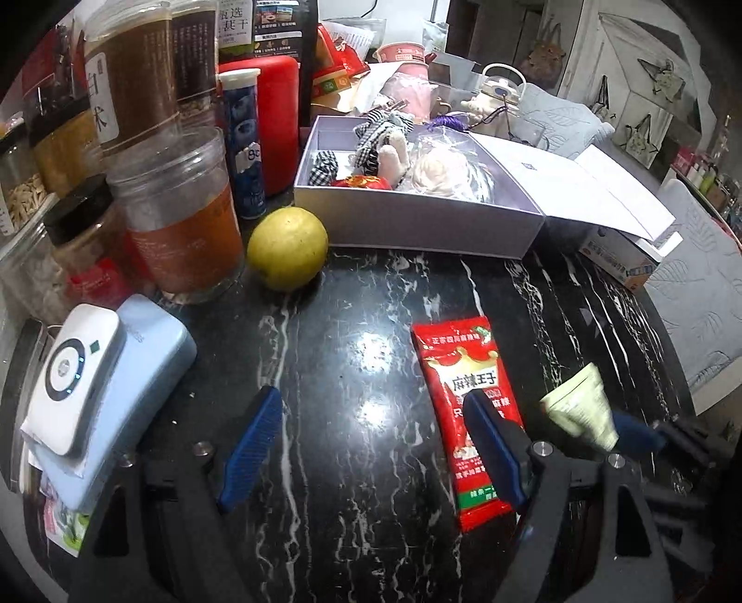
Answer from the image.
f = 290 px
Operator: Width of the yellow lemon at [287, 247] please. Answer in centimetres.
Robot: 5.5 cm
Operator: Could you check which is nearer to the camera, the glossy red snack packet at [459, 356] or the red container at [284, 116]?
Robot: The glossy red snack packet
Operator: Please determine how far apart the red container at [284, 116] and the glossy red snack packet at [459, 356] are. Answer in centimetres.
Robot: 26.7 cm
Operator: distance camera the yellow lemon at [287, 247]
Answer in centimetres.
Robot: 16.9 cm
